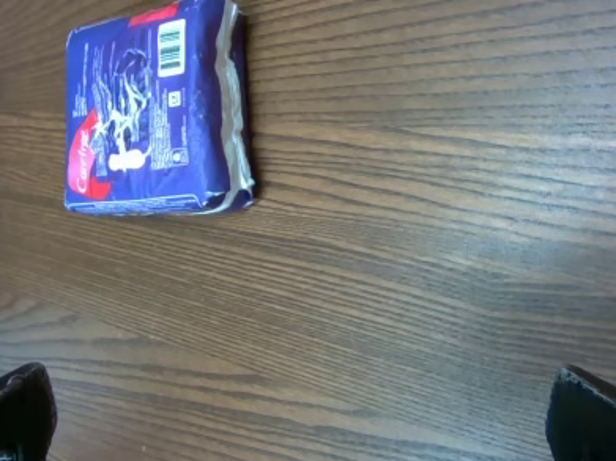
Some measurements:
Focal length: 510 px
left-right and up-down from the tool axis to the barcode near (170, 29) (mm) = 76 left / 41 up
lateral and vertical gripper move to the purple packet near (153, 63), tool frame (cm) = 8.7 left / 2.2 up
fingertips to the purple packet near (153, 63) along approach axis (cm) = 23.9
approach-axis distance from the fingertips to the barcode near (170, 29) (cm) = 24.3
